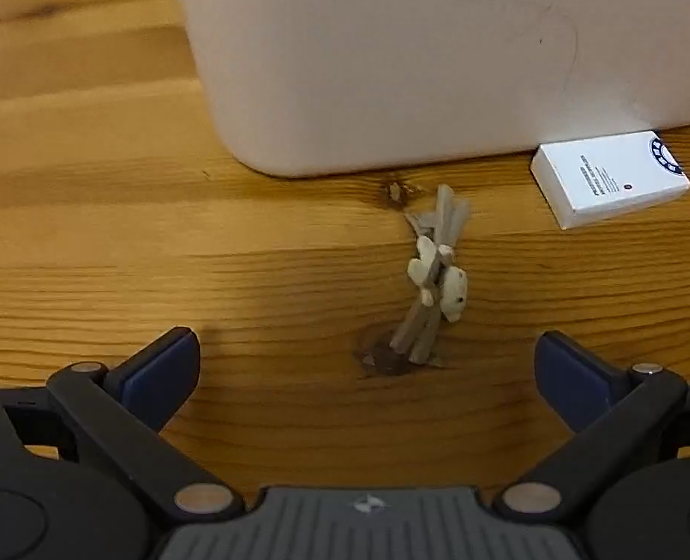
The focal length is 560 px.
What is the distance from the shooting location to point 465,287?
172mm

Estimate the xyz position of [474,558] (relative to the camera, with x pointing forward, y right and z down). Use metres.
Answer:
(0.054, 0.013, 0.030)

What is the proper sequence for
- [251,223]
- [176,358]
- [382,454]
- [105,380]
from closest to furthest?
[105,380] < [176,358] < [382,454] < [251,223]

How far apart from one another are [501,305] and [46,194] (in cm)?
17.4

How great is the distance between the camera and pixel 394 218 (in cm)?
19.3

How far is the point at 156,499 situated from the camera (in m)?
0.064

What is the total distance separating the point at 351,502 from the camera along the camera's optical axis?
64 mm

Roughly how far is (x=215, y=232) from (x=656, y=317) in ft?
0.511

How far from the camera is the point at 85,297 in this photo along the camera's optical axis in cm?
17.5

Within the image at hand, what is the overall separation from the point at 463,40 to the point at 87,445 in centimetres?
13.3

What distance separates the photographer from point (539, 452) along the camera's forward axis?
0.494 ft

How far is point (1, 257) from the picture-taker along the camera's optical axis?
0.182m

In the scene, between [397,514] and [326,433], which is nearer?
[397,514]

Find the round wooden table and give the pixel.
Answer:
(68, 238)

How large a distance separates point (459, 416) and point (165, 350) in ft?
0.276

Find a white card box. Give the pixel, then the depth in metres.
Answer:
[607,179], 0.186 metres

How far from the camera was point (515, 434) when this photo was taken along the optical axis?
0.154 metres

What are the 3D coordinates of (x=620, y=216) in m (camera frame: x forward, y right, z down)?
(0.192, 0.104, -0.022)

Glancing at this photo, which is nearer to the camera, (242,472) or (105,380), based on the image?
(105,380)

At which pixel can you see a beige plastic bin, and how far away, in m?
(443, 13), 0.131 m
